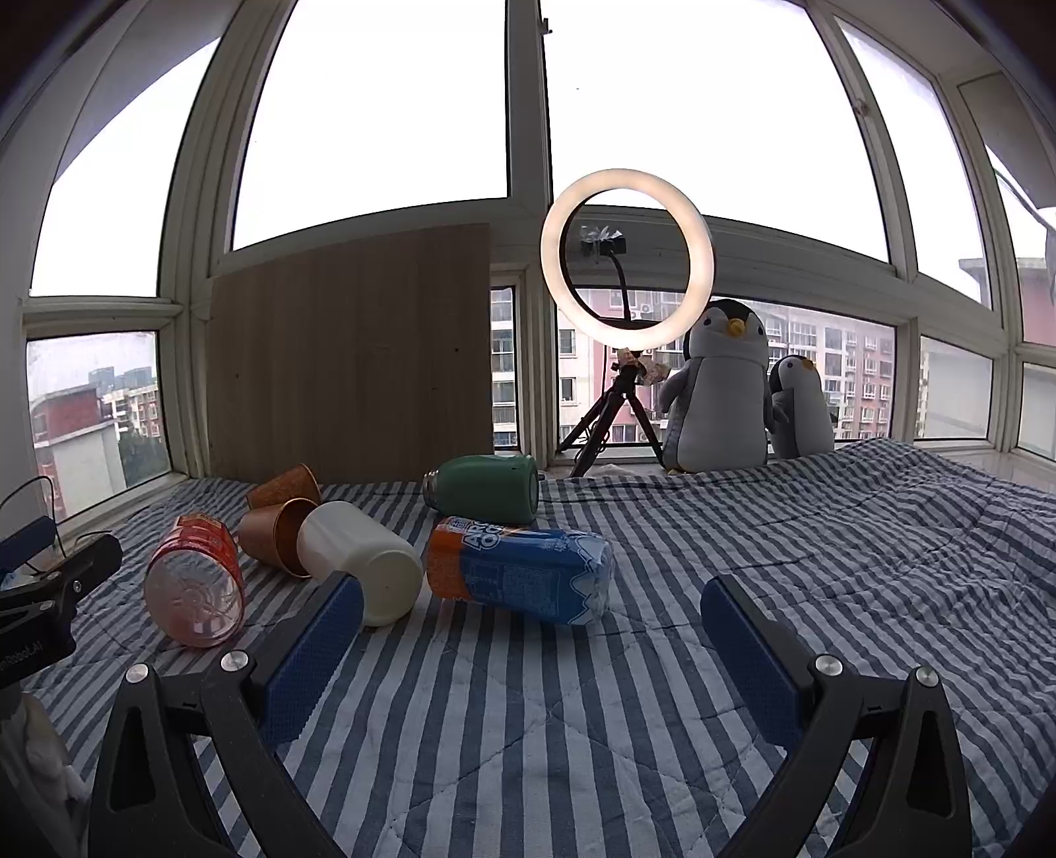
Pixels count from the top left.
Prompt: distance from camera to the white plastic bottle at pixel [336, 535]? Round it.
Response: The estimated depth of the white plastic bottle at pixel [336, 535] from the camera is 27 centimetres.

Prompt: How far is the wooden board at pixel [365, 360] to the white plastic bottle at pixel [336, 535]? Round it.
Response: The real-world distance between the wooden board at pixel [365, 360] and the white plastic bottle at pixel [336, 535] is approximately 39 centimetres.

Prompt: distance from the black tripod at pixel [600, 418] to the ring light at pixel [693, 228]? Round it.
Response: The ring light at pixel [693, 228] lies at a distance from the black tripod at pixel [600, 418] of about 30 centimetres.

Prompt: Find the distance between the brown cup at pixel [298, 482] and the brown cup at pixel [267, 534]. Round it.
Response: The distance separating the brown cup at pixel [298, 482] and the brown cup at pixel [267, 534] is roughly 14 centimetres.

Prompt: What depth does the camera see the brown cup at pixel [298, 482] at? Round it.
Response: The photo places the brown cup at pixel [298, 482] at a depth of 43 centimetres.

